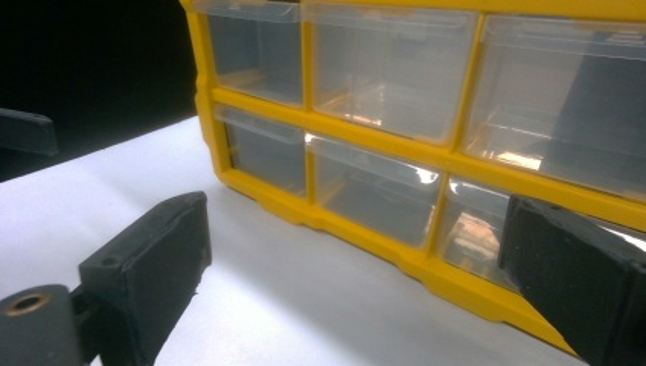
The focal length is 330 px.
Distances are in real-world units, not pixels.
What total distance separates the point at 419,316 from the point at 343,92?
180mm

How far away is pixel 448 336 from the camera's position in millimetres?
237

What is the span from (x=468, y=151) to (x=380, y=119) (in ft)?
0.22

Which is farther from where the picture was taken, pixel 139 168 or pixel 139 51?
pixel 139 51

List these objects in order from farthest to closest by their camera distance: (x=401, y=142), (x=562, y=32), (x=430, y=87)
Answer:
(x=401, y=142)
(x=430, y=87)
(x=562, y=32)

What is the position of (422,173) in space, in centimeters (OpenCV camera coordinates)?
(7.0, -0.7, 23.1)

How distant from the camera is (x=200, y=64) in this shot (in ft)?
1.06

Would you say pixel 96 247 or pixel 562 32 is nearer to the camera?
pixel 562 32

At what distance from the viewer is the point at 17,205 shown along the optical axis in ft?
1.20

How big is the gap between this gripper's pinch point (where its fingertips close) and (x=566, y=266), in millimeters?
61

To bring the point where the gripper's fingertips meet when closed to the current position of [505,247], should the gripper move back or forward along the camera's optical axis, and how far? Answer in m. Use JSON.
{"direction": "back", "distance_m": 0.021}

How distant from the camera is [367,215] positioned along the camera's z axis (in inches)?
11.51

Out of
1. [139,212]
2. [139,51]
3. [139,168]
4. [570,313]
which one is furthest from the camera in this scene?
[139,51]

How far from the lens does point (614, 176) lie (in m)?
0.17

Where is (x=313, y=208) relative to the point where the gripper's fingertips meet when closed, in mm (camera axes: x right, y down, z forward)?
(-18, 18, 211)

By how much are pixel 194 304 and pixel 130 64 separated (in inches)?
16.56

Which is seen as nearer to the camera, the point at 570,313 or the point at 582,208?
the point at 570,313

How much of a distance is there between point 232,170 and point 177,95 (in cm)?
28.1

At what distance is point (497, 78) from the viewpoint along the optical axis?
18.5 cm

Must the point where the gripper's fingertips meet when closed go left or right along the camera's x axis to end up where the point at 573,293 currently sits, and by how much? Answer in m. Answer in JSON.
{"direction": "right", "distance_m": 0.045}

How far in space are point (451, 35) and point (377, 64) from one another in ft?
0.18

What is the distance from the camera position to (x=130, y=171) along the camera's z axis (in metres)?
0.42

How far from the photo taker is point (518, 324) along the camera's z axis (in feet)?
0.76

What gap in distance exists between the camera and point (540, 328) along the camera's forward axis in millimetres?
222

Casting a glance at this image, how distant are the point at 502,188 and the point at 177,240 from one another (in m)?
0.19

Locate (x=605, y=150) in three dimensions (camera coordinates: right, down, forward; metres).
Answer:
(0.146, -0.017, 0.169)

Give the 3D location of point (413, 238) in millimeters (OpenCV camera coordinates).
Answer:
(75, 46, 273)
